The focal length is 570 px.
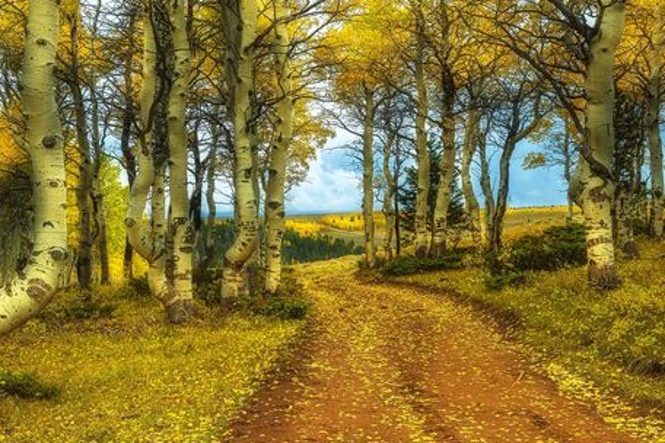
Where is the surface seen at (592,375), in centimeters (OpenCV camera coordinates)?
(415, 246, 878)

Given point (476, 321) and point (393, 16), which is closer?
point (476, 321)

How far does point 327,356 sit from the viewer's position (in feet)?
37.1

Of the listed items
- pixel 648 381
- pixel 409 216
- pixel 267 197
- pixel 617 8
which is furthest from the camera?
pixel 409 216

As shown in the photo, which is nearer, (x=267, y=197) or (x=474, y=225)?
(x=267, y=197)

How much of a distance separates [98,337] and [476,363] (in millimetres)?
8222

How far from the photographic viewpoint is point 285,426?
7.33 m

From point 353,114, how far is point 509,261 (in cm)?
1585

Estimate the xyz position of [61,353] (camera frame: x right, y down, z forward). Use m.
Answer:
(-5.22, 2.57, 11.55)

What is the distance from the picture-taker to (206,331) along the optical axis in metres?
12.9

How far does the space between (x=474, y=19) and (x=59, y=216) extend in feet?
62.2

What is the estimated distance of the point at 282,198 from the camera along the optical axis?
57.3ft

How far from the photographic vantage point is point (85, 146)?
2147 cm

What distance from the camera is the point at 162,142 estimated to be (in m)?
19.2

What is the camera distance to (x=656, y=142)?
66.9 feet

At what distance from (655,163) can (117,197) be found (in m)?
36.2

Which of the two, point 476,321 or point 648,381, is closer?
point 648,381

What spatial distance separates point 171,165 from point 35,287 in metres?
7.22

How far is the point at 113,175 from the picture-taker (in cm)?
4243

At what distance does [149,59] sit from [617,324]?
11651 mm

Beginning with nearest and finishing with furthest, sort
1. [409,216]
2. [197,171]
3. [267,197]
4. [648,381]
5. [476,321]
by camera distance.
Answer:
[648,381], [476,321], [267,197], [197,171], [409,216]

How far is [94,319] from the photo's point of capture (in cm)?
1569

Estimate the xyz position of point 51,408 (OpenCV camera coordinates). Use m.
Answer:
(-3.64, 2.45, 7.75)
